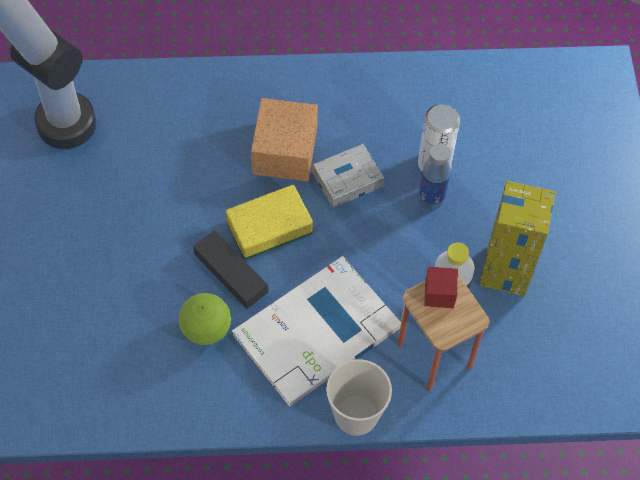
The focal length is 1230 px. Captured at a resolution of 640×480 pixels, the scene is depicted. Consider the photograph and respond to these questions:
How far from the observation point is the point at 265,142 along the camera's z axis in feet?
6.227

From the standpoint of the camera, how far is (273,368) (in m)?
1.774

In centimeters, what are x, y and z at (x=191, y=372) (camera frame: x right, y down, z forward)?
(-18.7, 19.3, 178.6)

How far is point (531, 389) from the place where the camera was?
178.1cm

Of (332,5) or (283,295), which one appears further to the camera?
(332,5)

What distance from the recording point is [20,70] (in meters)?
2.039

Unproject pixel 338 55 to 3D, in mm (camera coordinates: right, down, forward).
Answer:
(31, -310, 2064)

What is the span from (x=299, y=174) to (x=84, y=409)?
49.2cm

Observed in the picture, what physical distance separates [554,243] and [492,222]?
10.0 cm

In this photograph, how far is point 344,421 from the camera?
1.680m

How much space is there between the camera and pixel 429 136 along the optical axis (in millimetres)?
1858

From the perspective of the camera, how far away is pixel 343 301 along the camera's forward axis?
71.95 inches

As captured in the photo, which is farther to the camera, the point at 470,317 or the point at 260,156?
the point at 260,156

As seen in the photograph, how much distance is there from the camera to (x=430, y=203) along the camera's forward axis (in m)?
1.908

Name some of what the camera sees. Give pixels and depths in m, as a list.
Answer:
- bottle (435,177): 1.842 m
- box (348,175): 1.918 m

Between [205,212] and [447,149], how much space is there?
0.390 metres

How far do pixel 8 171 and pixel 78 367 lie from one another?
1.190ft

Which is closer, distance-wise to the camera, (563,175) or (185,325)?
(185,325)
